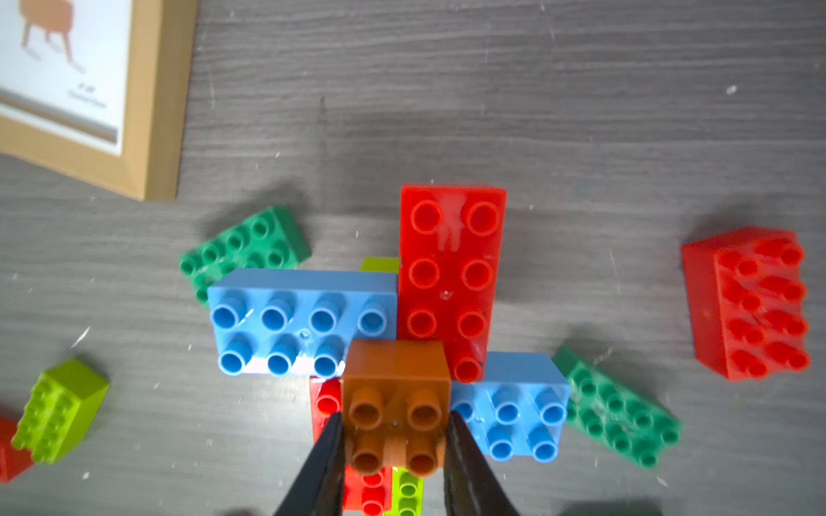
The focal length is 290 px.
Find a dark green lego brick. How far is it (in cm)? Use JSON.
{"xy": [615, 416], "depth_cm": 15.1}
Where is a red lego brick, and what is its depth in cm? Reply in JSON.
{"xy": [451, 217], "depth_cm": 8.4}
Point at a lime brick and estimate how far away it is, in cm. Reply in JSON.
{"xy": [70, 389], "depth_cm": 19.6}
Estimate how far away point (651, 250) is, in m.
0.151
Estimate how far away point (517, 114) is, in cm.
14.5
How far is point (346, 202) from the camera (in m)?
0.164
